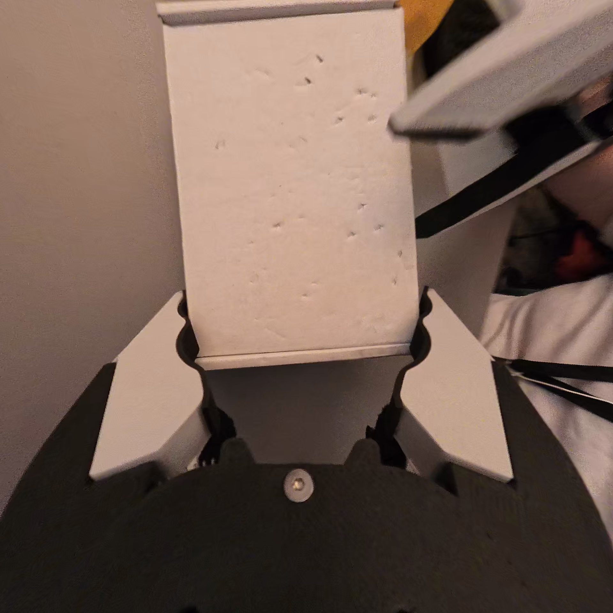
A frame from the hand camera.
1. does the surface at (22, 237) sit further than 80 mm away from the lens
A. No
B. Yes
B
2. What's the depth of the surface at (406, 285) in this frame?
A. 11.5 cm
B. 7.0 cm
A
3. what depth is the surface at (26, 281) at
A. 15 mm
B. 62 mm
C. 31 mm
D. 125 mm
D
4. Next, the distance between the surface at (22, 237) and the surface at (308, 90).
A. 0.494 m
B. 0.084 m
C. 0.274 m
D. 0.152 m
D
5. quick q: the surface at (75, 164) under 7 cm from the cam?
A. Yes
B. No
B
